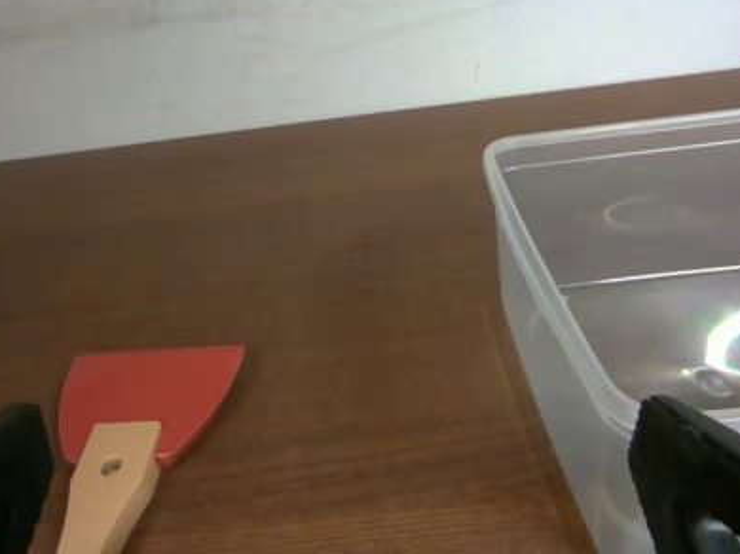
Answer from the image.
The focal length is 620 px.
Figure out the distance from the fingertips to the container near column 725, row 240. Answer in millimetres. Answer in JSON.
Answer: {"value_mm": 337}
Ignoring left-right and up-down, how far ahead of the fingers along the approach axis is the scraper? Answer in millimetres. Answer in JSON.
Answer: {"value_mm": 169}
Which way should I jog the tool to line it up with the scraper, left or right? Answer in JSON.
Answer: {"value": "left"}
